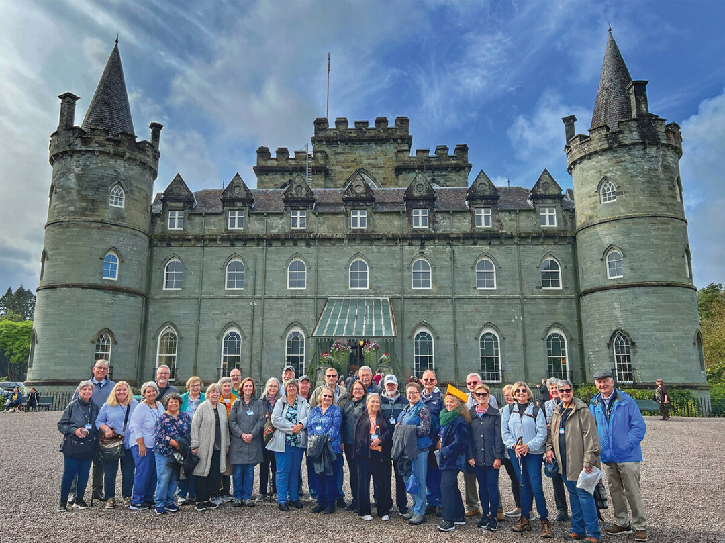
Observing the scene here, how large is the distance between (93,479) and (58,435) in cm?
925

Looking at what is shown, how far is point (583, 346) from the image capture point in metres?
26.3

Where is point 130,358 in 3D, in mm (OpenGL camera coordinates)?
(-11507, -4296, -26141)

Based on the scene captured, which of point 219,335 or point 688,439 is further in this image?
point 219,335

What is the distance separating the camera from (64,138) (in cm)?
2678

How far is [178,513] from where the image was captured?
8430mm

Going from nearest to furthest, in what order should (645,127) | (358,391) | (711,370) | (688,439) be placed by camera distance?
(358,391) < (688,439) < (645,127) < (711,370)

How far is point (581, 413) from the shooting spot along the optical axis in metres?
7.46

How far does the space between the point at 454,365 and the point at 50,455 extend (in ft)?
59.2

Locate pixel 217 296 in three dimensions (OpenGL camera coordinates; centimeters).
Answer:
(-757, -130, -2756)

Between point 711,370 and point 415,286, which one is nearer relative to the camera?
point 415,286

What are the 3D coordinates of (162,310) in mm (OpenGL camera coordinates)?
(-10500, -2040, -27609)

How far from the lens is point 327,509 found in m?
8.64

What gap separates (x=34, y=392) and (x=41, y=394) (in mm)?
501

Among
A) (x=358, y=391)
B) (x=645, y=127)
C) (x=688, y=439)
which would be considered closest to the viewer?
(x=358, y=391)

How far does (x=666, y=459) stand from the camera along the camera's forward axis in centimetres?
1300

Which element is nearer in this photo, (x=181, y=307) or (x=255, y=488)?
(x=255, y=488)

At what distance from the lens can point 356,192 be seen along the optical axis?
2850 centimetres

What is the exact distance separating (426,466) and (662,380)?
63.0 feet

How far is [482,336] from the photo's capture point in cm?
2678

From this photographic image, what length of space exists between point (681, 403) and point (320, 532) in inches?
827

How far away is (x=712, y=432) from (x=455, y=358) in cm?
1132

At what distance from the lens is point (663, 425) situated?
19.3m
